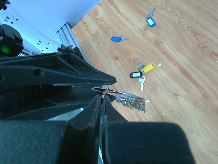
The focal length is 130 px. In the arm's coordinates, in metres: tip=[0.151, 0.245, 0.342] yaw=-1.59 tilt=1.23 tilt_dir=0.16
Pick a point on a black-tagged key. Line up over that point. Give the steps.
Black-tagged key: pixel (135, 74)
Going straight down, the gripper lands at: (150, 115)
Gap right in the picture ≈ -0.037 m
Gap up in the picture ≈ 0.147 m
Picture right, in the arm's axes = (cos(yaw), sin(yaw)) = (cos(-1.59), sin(-1.59)) = (-0.019, -1.000)
Picture up, in the arm's axes = (-sin(yaw), cos(yaw)) = (1.000, -0.019)
Move = gap right × picture right + gap up × picture up = -0.037 × (-0.019, -1.000) + 0.147 × (1.000, -0.019) = (0.148, 0.034) m
Target = tip + move = (0.151, 0.245) + (0.148, 0.034) = (0.299, 0.279) m
Length of the move = √(0.148² + 0.034²) = 0.152 m
Lined up already (within 0.02 m)? 0.152 ≥ 0.02, so no
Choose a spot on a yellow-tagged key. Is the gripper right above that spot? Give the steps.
Yellow-tagged key: pixel (148, 67)
Going straight down, the gripper lands at: (150, 115)
Gap right in the picture ≈ 0.009 m
Gap up in the picture ≈ 0.167 m
Picture right, in the arm's axes = (cos(yaw), sin(yaw)) = (cos(-1.59), sin(-1.59)) = (-0.019, -1.000)
Picture up, in the arm's axes = (-sin(yaw), cos(yaw)) = (1.000, -0.019)
Move = gap right × picture right + gap up × picture up = 0.009 × (-0.019, -1.000) + 0.167 × (1.000, -0.019) = (0.167, -0.012) m
Target = tip + move = (0.151, 0.245) + (0.167, -0.012) = (0.318, 0.233) m
Length of the move = √(0.167² + (-0.012)²) = 0.167 m
Lined up (within 0.02 m)? 0.167 ≥ 0.02, so no
